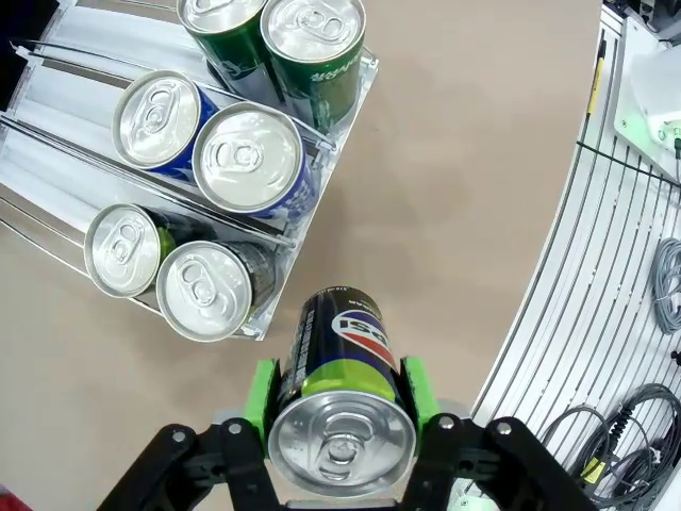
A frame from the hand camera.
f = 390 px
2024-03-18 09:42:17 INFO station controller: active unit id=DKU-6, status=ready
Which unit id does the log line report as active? DKU-6
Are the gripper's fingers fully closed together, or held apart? Held apart, around a can
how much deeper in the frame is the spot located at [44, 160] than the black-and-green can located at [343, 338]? The spot located at [44, 160] sits 6.0 inches further back.
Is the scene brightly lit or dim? The scene is brightly lit.
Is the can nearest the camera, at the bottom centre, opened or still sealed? It is still sealed, with its pull tab in place.
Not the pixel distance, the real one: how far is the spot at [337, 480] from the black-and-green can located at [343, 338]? Around 2.1 inches.
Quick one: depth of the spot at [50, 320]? Its depth is about 12.1 inches.
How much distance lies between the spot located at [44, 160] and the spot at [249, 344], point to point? Around 11.1 inches, point to point.
